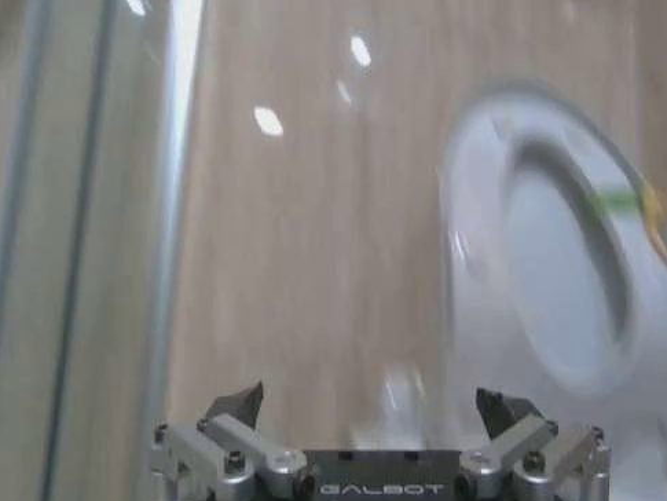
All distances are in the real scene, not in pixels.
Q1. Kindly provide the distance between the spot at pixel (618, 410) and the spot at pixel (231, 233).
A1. Approx. 27.7 inches.

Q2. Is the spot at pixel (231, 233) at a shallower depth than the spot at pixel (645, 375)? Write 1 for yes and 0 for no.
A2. 0

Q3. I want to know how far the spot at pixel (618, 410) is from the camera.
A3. Approx. 23.6 inches.

